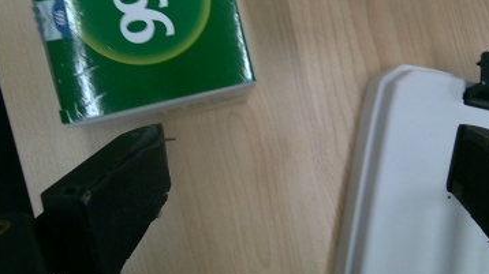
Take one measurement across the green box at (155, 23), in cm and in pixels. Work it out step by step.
Physical size ≈ 7.3 cm
Edge pixels: (45, 40), (237, 11)
Size in pixels = √((237 − 45)² + (40 − 11)²) = 194 px
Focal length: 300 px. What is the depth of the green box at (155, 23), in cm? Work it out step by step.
Depth = focal length × physical size ÷ size in pixels = 300 × 7.3 ÷ 194 = 11.3 cm
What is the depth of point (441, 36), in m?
0.224
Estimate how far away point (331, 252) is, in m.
0.202
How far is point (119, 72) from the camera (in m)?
0.114
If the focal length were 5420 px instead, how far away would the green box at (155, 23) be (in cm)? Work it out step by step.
Depth = focal length × physical size ÷ size in pixels = 5420 × 7.3 ÷ 194 = 203.9 cm
